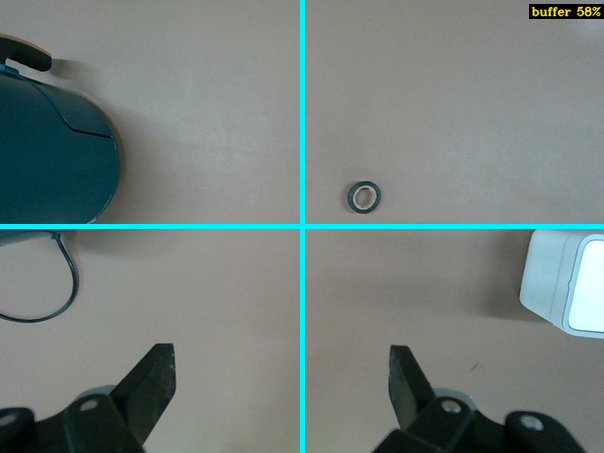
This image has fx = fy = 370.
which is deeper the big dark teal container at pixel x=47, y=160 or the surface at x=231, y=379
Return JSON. {"answer": "surface at x=231, y=379"}
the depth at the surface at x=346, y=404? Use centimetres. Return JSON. {"answer_cm": 66.2}
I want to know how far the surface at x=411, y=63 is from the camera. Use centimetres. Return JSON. {"answer_cm": 58.0}
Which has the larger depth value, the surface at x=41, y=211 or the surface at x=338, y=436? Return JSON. {"answer": "surface at x=338, y=436"}
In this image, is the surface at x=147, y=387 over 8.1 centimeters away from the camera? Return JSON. {"answer": true}
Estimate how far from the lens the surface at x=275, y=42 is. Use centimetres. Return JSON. {"answer_cm": 57.4}
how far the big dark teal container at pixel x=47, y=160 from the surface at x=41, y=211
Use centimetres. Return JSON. {"answer_cm": 6.4}
